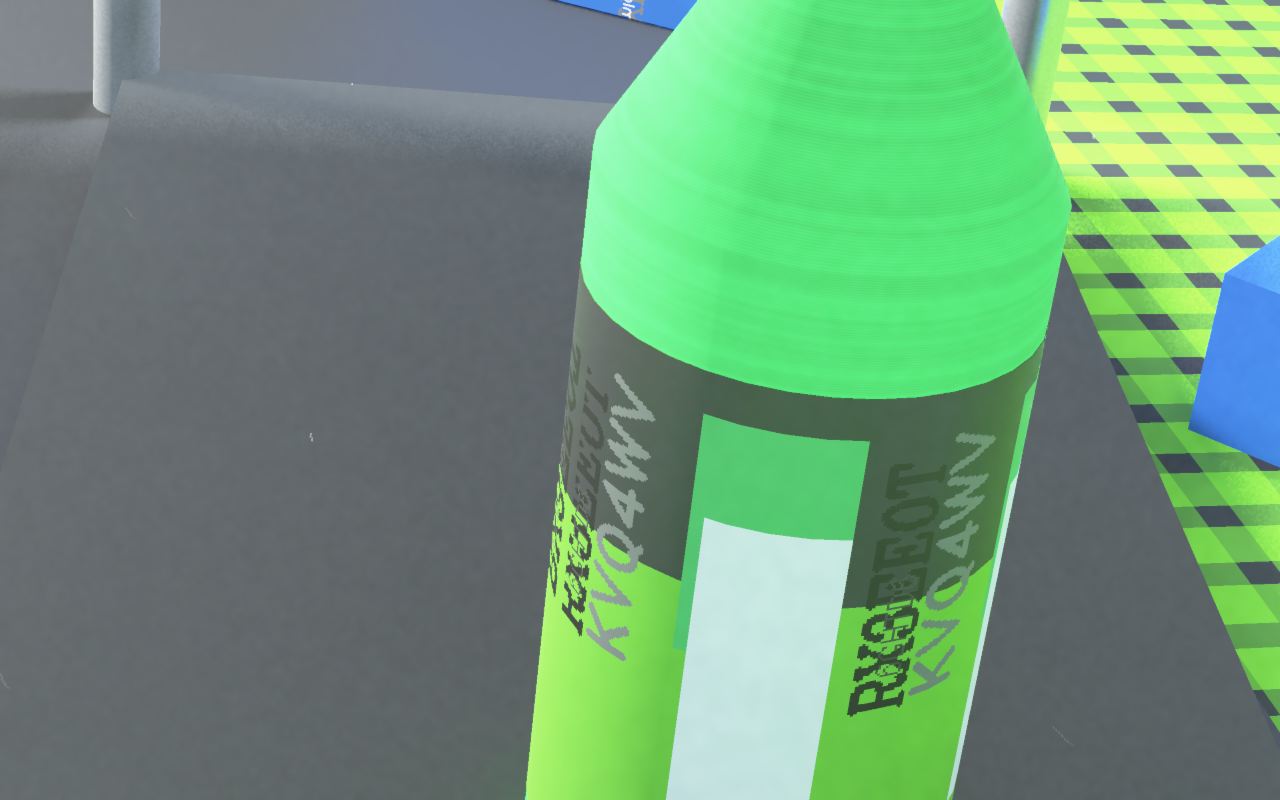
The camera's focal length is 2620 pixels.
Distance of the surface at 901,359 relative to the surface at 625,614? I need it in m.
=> About 0.058 m
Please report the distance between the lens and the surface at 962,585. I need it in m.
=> About 0.371 m
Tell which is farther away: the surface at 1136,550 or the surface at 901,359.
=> The surface at 1136,550
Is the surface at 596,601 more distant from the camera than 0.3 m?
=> Yep
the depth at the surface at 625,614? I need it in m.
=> About 0.371 m
